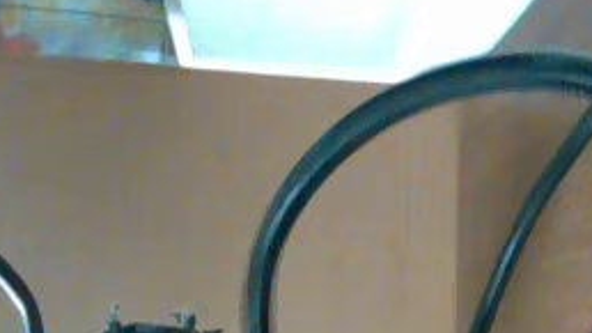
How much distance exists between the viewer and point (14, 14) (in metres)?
2.335

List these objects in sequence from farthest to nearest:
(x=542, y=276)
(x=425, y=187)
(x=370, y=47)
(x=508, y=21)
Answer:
1. (x=425, y=187)
2. (x=370, y=47)
3. (x=508, y=21)
4. (x=542, y=276)

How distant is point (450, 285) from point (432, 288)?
0.97 inches

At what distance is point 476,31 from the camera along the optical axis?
83.4cm

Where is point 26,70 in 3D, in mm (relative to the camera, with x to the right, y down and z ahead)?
(-323, -113, 971)

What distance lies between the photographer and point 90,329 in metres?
0.893

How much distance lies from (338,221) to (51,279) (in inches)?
13.69

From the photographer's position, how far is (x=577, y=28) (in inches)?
25.45

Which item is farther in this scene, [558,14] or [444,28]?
[444,28]

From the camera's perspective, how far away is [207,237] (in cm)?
92.9

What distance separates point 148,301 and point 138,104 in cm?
24.5

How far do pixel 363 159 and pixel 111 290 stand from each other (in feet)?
1.146

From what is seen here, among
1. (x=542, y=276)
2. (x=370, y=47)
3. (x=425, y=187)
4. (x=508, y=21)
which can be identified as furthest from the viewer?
(x=425, y=187)

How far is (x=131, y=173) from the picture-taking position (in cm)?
94.3

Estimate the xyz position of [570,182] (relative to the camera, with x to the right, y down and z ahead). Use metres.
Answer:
(0.241, 0.013, 0.634)

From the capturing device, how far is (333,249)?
93.7 centimetres

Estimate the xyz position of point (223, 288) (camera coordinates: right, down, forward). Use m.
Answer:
(-0.086, 0.149, 0.915)

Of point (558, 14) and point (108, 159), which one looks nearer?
point (558, 14)

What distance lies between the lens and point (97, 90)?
968mm

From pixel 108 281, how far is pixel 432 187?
1.372 ft

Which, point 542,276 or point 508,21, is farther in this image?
point 508,21

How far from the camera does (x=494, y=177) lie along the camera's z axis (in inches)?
32.56

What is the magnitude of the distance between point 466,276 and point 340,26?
0.332m
